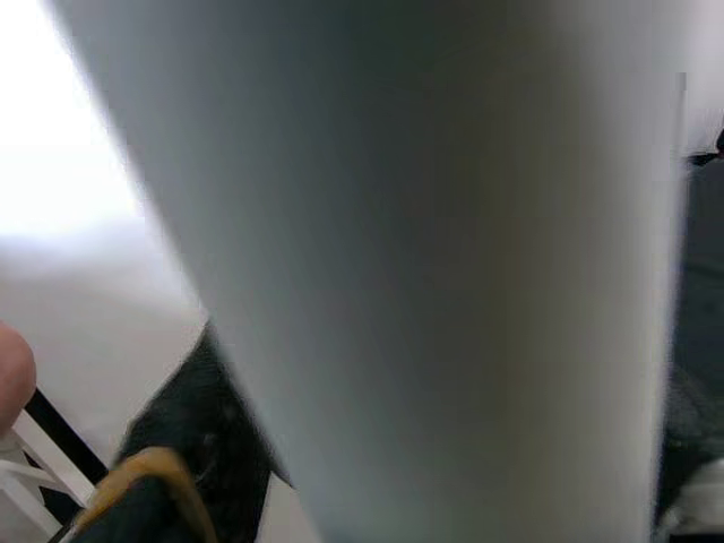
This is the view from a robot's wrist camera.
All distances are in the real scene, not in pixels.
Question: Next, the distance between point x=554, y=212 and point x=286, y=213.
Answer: Around 2.8 cm, point to point.

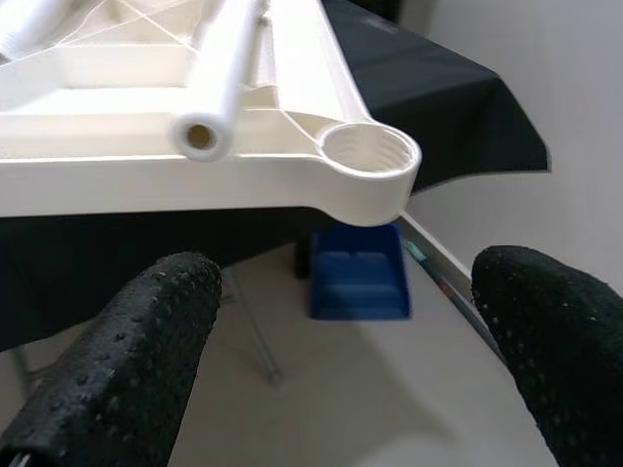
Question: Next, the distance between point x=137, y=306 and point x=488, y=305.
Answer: Around 7.4 cm, point to point.

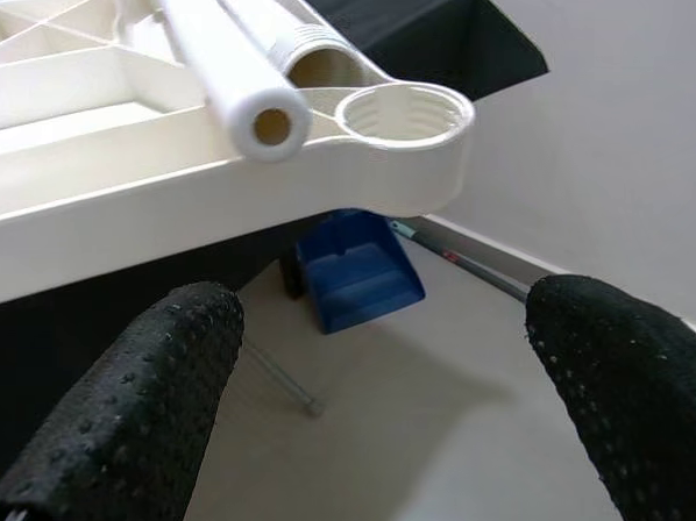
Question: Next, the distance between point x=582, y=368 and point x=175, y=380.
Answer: Around 6.7 cm, point to point.

